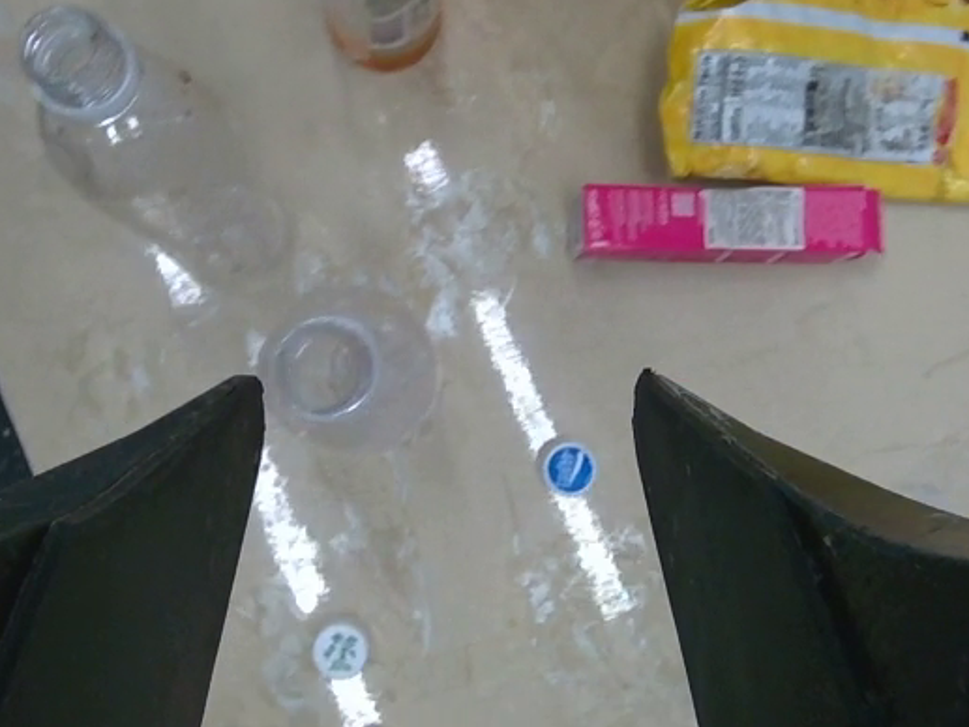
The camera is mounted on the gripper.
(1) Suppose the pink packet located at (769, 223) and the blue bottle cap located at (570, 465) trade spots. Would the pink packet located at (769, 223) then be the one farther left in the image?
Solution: yes
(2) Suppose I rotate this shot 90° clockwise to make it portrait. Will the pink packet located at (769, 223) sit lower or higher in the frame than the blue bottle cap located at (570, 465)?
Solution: lower
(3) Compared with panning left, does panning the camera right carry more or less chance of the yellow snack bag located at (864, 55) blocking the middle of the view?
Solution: more
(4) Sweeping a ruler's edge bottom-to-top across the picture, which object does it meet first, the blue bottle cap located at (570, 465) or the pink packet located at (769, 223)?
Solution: the blue bottle cap
